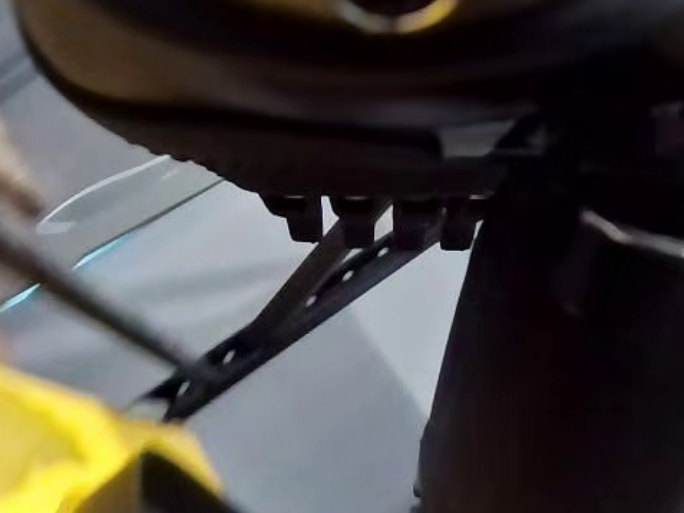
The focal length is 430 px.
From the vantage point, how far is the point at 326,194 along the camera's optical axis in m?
0.069

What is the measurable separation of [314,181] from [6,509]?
17.2 cm

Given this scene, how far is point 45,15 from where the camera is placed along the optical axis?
0.150 feet

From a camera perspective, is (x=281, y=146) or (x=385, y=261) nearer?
(x=281, y=146)

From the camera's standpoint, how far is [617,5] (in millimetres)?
39

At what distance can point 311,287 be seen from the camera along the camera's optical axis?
0.500 meters

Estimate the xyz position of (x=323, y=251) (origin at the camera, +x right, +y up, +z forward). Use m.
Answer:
(-0.020, 0.004, 0.476)

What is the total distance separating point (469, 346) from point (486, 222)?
0.016 meters

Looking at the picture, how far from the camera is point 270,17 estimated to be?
42 mm

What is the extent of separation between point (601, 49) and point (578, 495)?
1.90 inches

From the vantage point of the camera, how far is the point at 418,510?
0.221 ft

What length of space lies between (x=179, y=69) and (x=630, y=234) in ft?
0.159

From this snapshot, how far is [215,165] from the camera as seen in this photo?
62mm

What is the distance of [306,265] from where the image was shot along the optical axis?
0.490m

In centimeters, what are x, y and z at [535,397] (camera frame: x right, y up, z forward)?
(2.3, -1.7, 4.7)

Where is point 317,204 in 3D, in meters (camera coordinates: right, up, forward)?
(-0.007, 0.014, 0.122)

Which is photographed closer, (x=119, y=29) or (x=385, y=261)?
(x=119, y=29)

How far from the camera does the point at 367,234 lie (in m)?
0.123

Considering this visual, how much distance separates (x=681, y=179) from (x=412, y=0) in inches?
1.31

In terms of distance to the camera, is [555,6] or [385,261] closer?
[555,6]

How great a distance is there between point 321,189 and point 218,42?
0.027m
